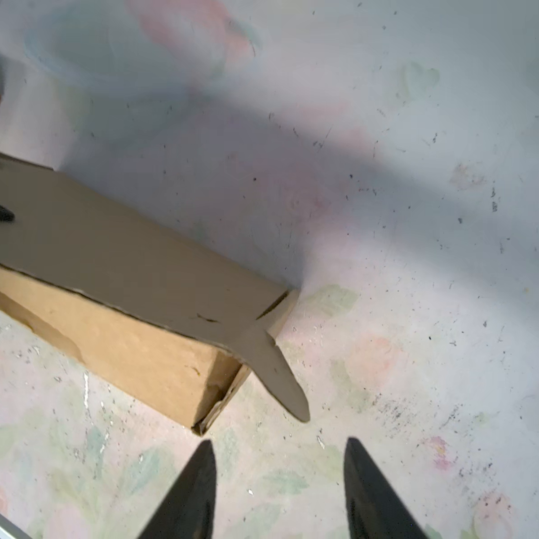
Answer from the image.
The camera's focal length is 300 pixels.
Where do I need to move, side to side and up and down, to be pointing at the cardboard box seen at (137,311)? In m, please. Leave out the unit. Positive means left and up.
[+0.048, +0.029]
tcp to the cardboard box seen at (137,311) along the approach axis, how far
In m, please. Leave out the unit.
0.033
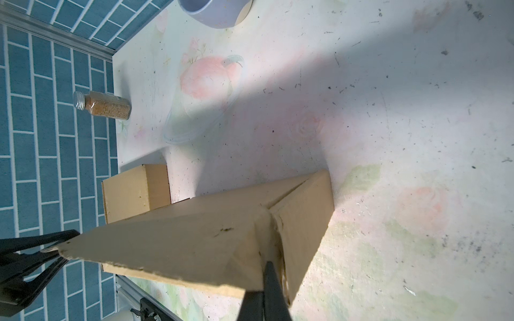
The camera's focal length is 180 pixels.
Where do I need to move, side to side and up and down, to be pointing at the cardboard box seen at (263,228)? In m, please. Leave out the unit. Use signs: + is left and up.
[-0.002, +0.018]
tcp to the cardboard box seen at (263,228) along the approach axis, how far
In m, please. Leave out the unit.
0.010
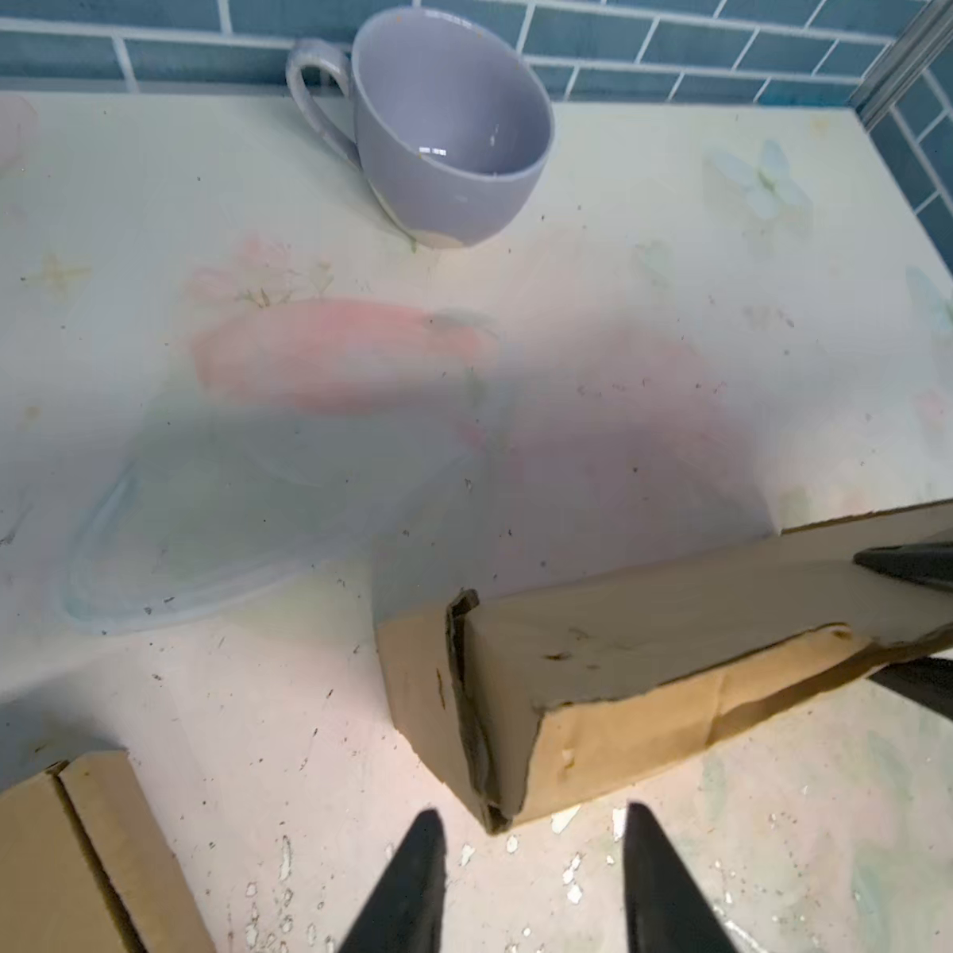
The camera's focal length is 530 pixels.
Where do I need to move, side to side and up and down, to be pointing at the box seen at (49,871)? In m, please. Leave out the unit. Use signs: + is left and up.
[+0.158, -0.088]
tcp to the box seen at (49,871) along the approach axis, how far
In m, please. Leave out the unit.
0.050
